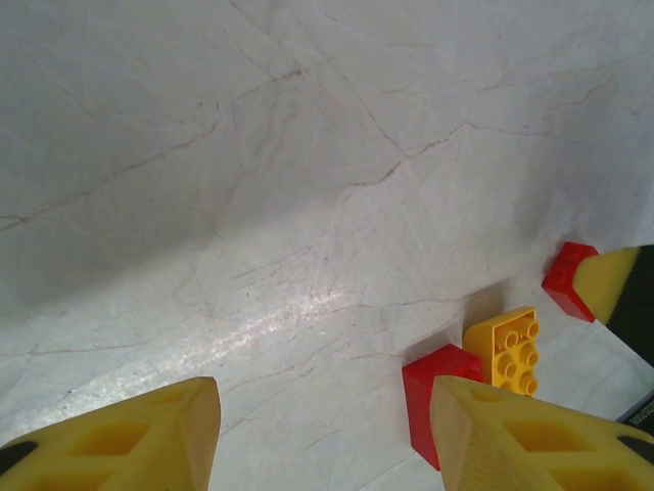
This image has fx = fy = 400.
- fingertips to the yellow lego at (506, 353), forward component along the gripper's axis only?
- About 8.4 centimetres, forward only.
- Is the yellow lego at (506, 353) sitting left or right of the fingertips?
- My answer: right.
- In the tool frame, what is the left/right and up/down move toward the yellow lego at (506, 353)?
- You'd move 9.0 centimetres to the right and 6.0 centimetres down.
